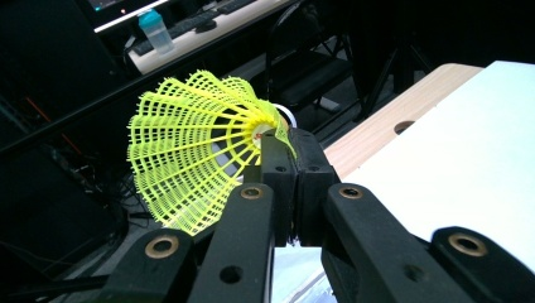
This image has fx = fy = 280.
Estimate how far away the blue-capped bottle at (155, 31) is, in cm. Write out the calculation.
Actual size ≈ 8.5 cm
Edge pixels: (146, 36), (166, 27)
Size in pixels = √((166 − 146)² + (36 − 27)²) = 22 px
Depth = focal length × actual size / size in pixels = 280 × 8.5 / 22 = 108.2 cm
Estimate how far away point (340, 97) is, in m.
1.742
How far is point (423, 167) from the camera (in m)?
0.420
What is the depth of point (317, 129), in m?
1.522
